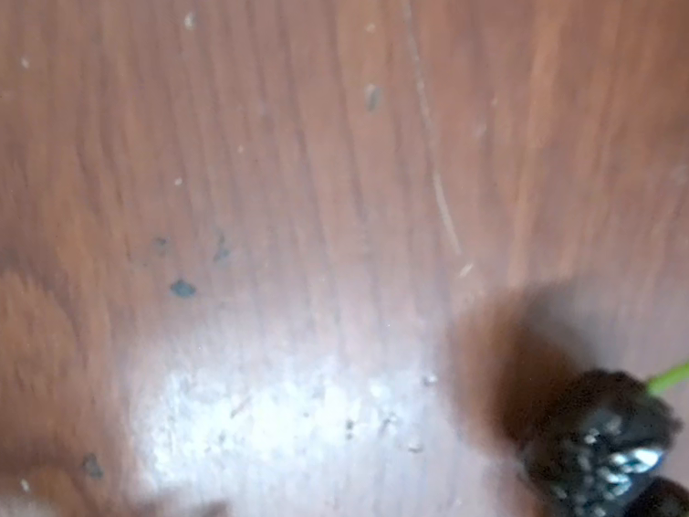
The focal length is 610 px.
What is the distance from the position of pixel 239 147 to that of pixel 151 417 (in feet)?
0.15

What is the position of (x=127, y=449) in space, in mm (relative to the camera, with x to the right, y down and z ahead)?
(-37, 31, 100)

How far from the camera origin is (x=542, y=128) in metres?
0.12

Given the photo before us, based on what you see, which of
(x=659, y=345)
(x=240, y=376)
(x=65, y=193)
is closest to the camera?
(x=65, y=193)

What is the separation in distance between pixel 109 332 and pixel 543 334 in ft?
0.27

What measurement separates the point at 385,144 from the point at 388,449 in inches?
2.12

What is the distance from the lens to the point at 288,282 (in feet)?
0.34

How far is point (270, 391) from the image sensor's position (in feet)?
0.36

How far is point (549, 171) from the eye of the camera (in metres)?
0.12

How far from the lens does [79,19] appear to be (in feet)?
0.26

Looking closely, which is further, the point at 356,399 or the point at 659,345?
the point at 659,345

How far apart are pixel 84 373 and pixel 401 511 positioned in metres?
0.07

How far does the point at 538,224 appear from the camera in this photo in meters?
0.12

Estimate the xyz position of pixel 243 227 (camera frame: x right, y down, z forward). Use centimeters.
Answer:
(-1.6, -0.4, 9.9)

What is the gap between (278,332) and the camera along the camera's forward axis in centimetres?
10.6

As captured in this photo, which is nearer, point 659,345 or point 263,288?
point 263,288

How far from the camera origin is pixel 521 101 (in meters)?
0.11

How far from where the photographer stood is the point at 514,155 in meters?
0.12

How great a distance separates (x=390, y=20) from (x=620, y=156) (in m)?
0.05

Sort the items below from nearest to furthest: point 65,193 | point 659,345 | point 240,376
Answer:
point 65,193, point 240,376, point 659,345

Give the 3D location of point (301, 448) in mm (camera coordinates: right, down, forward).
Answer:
(-8, 33, 115)

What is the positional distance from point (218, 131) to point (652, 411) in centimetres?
8.3

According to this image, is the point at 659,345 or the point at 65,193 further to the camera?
the point at 659,345
